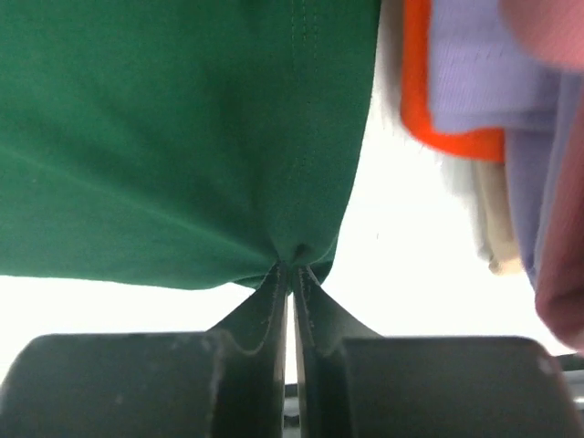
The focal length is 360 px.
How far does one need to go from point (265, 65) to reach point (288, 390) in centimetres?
17.1

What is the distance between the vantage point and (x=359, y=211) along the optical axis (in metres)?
0.14

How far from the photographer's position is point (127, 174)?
0.424 ft

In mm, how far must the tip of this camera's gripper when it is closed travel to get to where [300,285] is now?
38

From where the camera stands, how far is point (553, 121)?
0.08m

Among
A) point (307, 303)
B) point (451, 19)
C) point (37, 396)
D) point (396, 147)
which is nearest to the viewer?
point (37, 396)

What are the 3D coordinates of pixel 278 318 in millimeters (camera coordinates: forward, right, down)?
(88, -4, 23)

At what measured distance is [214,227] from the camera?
14.0 centimetres

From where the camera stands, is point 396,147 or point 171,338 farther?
point 396,147

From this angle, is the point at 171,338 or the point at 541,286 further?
the point at 541,286

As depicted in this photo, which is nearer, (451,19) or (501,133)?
(451,19)

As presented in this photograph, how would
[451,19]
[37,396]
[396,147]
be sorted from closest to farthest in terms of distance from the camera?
[37,396], [451,19], [396,147]

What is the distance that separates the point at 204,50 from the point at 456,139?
0.260 ft

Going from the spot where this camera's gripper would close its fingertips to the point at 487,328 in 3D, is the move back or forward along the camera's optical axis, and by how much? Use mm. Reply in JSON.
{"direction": "forward", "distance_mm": 25}

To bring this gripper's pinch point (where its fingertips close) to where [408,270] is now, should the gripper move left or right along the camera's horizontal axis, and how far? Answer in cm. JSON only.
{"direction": "right", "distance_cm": 5.2}

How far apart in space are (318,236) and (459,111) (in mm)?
70

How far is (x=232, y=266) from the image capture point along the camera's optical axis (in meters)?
0.15

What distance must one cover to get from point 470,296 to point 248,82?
13.4cm

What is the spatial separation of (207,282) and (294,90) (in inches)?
3.60

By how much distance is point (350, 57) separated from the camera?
10.6 centimetres

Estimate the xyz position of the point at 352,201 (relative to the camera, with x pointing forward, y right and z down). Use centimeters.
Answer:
(14.0, 2.3, -0.9)

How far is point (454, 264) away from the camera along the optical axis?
0.508 ft

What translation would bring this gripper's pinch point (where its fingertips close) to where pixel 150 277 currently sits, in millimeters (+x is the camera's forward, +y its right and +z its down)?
(9, -62, 6)

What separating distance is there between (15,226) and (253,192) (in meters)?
0.10

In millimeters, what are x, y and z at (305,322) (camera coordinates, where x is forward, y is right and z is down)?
(83, 3, 23)

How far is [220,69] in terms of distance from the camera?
0.356 ft

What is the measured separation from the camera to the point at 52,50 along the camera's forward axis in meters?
0.11
